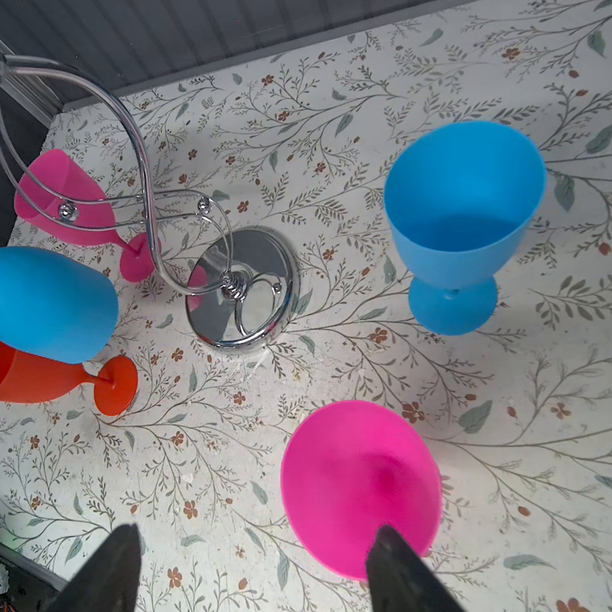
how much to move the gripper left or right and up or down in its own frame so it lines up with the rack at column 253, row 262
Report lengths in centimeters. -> 0.9 cm left and 4.6 cm down.
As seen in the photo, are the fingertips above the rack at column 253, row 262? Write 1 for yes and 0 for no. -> 0.
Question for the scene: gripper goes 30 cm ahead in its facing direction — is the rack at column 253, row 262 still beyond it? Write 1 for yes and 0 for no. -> 1
